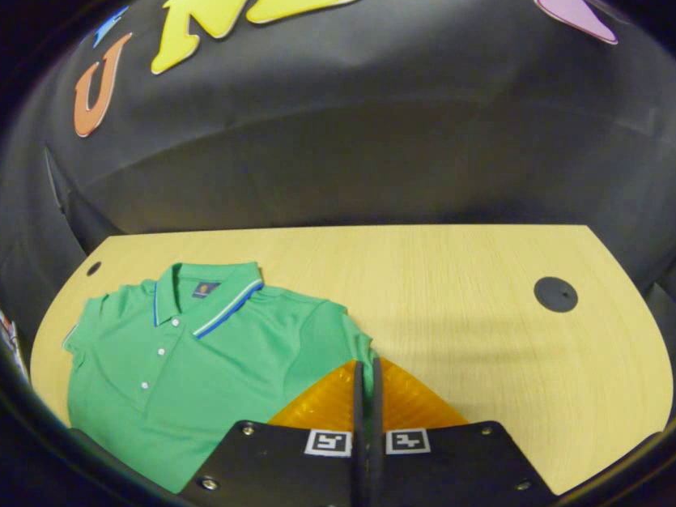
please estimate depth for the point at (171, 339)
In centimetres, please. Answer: 23.7 centimetres
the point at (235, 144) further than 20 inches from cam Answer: no
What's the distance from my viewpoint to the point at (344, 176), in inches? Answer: 12.6 inches
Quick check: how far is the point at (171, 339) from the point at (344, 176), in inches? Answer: 12.3 inches
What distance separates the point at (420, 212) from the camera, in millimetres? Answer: 339 millimetres
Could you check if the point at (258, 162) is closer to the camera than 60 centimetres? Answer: yes
